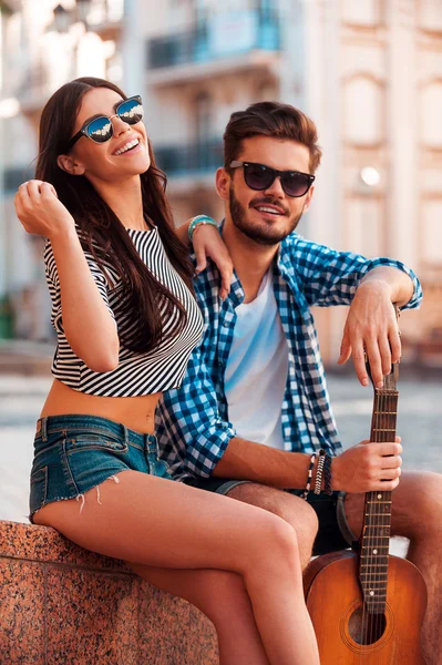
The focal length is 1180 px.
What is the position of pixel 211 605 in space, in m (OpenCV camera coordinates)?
(-0.02, 0.66, 2.85)

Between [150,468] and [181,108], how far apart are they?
2711cm

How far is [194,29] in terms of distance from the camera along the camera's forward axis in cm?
2858

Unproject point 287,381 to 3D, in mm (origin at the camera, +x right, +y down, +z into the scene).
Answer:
(209, 155, 3729)

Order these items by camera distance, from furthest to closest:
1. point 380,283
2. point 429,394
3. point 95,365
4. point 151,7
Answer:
point 151,7 > point 429,394 > point 380,283 > point 95,365

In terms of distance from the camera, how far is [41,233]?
292 cm

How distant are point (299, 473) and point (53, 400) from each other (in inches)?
29.5

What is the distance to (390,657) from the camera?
10.7 ft

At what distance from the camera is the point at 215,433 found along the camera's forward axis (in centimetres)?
340

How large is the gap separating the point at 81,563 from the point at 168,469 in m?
0.48

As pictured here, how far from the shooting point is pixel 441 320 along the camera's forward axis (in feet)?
82.3

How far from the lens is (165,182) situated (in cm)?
353

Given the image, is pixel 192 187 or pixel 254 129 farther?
pixel 192 187

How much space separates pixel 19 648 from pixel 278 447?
1.03 m

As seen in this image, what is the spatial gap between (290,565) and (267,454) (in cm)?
62

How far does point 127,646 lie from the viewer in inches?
132

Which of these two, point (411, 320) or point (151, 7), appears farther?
point (151, 7)

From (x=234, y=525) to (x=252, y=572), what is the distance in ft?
0.39

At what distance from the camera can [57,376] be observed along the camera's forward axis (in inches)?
122

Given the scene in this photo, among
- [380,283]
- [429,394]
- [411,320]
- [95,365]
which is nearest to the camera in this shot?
[95,365]

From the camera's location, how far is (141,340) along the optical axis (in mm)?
3068

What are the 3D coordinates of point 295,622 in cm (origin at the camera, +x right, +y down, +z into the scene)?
(17, 67, 272)

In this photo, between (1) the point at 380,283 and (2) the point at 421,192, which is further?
(2) the point at 421,192
